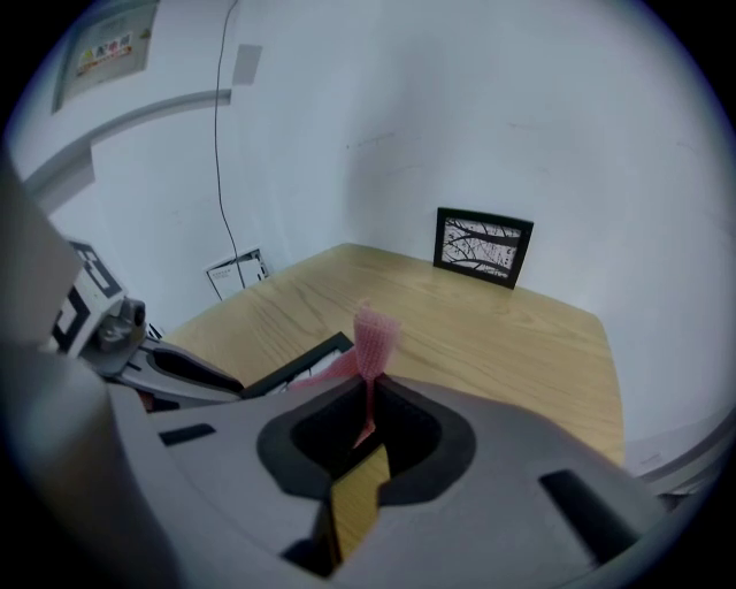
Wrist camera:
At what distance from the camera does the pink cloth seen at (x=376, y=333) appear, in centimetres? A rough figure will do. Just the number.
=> 10
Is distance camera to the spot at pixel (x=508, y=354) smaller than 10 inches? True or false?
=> true
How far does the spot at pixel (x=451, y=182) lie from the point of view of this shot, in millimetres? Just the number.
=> 234
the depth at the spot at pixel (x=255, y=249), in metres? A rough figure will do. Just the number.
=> 0.80
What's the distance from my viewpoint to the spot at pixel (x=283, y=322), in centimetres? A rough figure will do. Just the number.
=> 23
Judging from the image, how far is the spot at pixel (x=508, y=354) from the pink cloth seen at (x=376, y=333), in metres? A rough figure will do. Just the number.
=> 0.16
